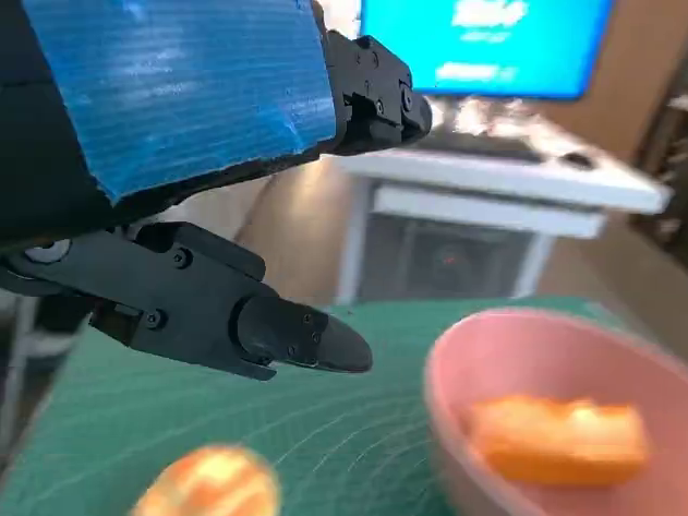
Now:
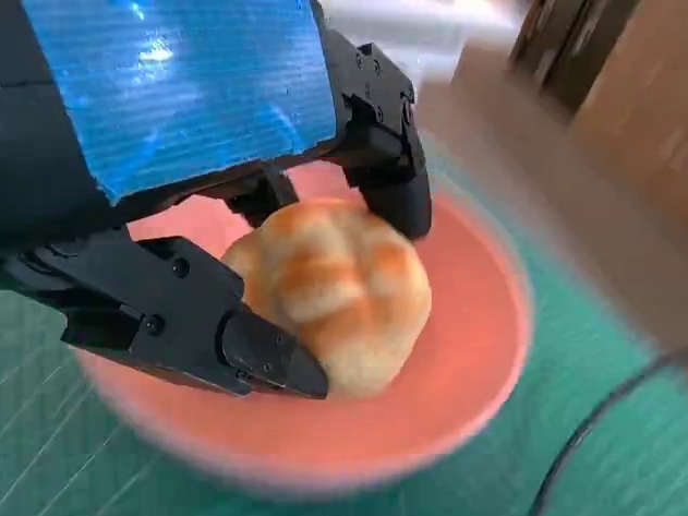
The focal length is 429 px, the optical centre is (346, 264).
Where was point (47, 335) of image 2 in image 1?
[326, 438]
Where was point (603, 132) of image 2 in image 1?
out of view
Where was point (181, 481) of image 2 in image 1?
out of view
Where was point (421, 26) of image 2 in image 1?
[561, 193]
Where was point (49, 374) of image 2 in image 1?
[334, 471]
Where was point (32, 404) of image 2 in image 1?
[327, 494]
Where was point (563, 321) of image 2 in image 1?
out of view
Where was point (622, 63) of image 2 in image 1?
out of view
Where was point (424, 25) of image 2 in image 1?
[564, 193]
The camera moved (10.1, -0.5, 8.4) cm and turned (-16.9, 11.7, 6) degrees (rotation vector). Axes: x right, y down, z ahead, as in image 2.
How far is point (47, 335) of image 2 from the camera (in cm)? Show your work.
Match in image 1: (326, 438)
Lens distortion: small
With the camera's turn undone = (326, 438) rotated by (16.9, -11.7, -6) degrees = (252, 311)
Disparity in x = 252 - 47 = 205 px
Pixels from centre = 252 - 346 = -94 px
Depth = (focal length × move right - pixels from centre × move ahead) / disparity = (429 × 10.1 - (-94) × 8.4) / 205 = (4332.9 - (-789.6)) / 205 = 5122.5 / 205 = 25.0 cm
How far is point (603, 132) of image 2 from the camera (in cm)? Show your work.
Match in image 1: out of view, so can't triangulate
Depth ≈ 208.7 cm
